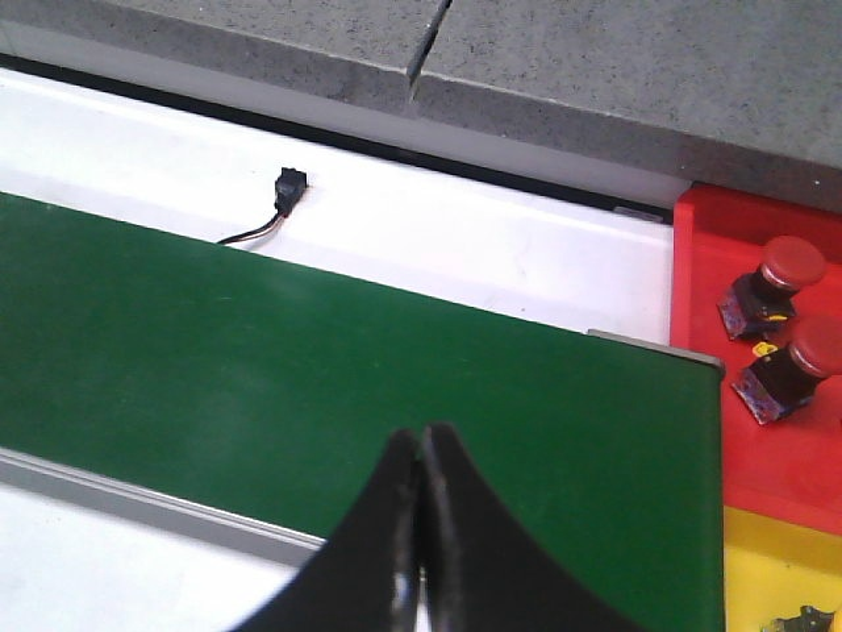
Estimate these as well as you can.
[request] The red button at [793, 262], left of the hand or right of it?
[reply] right
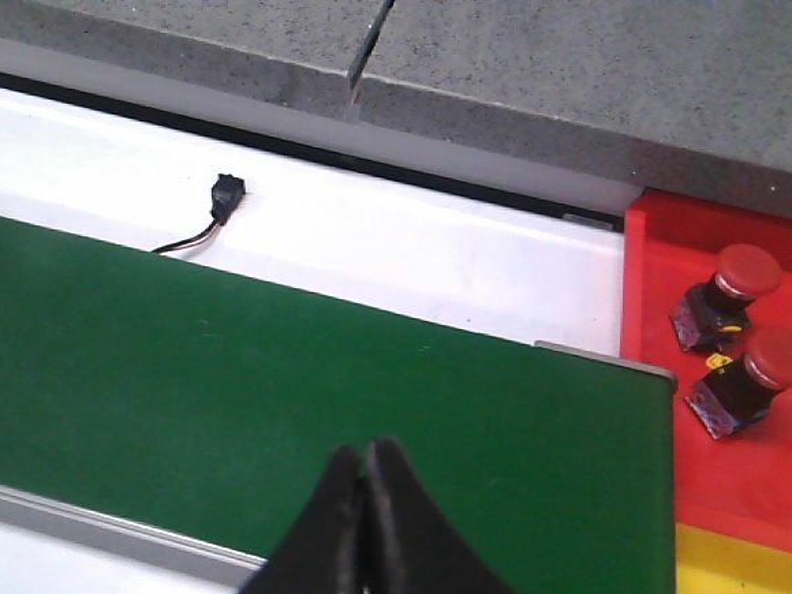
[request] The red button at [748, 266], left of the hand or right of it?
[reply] right
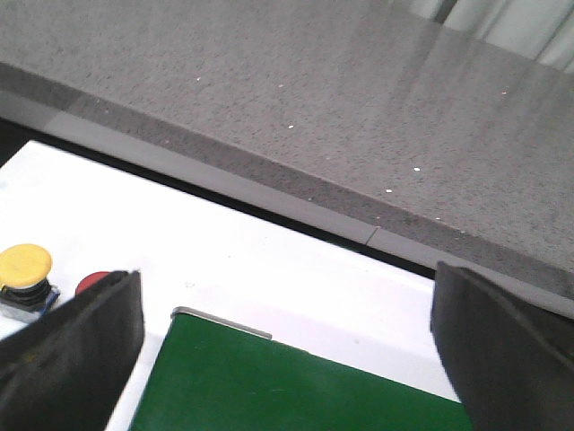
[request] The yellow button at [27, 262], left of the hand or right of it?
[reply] left
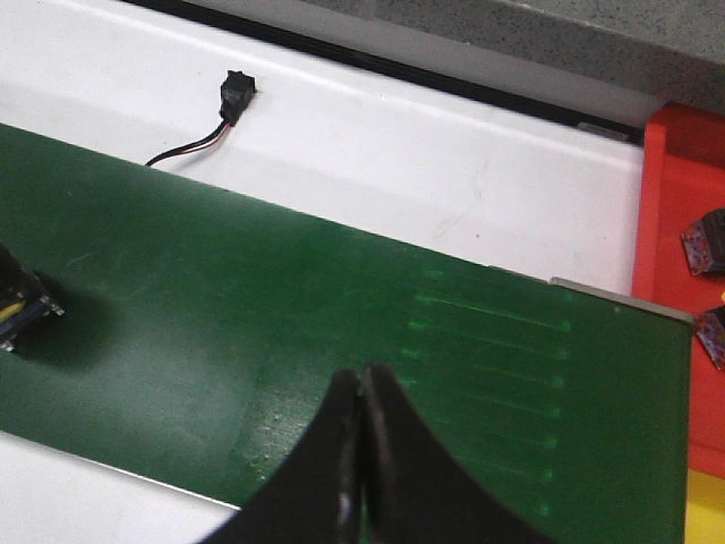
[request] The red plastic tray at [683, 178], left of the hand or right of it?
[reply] right
